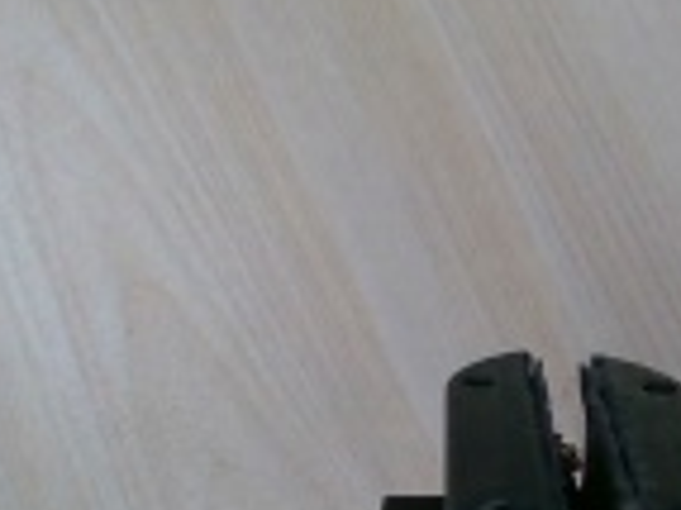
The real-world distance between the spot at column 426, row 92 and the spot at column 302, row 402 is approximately 6 cm.
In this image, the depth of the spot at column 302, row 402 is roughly 19 cm.
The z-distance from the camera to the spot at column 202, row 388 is 19 cm.
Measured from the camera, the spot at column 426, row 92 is 19 cm away.
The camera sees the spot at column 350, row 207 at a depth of 19 cm.
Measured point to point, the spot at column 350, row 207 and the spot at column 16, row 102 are 7 cm apart.
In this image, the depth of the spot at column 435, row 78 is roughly 19 cm.
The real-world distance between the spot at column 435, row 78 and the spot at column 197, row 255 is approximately 5 cm.
